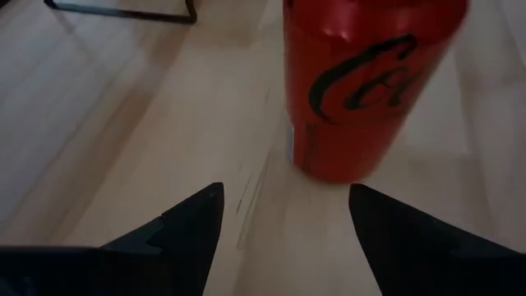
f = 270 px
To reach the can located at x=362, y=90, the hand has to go right.
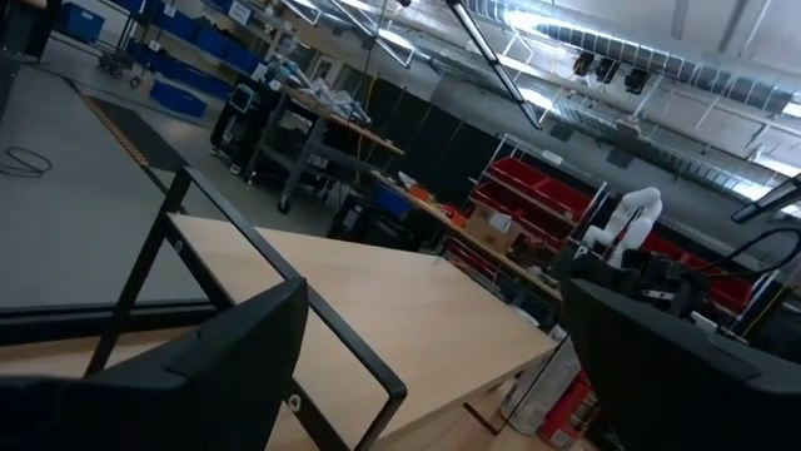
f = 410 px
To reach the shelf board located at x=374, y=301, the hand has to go left.
